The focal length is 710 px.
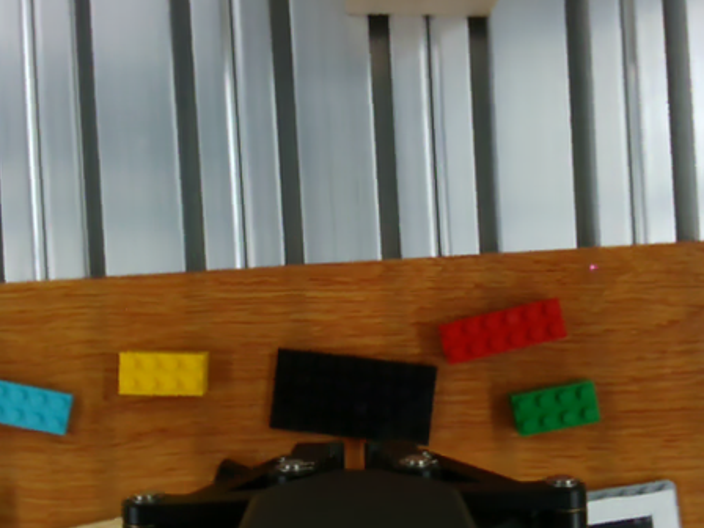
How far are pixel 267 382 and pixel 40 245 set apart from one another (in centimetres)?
10.7

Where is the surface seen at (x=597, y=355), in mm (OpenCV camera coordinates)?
(100, 37, 287)

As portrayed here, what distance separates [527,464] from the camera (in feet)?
0.940

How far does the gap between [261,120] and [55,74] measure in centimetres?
8.4

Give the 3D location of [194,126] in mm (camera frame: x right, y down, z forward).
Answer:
(-64, -56, 289)

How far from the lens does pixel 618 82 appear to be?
0.290 m

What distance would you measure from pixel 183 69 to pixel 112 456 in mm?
158

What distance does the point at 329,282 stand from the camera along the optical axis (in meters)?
0.287

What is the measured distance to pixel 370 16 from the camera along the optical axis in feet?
0.953

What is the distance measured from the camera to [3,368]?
28.6 cm

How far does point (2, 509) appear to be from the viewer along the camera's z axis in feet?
0.935

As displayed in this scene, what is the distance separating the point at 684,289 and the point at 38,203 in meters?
0.263

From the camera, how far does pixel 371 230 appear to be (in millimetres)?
289

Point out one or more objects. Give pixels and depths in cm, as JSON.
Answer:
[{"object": "black plate", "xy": [354, 395], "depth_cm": 28.1}]

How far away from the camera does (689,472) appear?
28.7cm
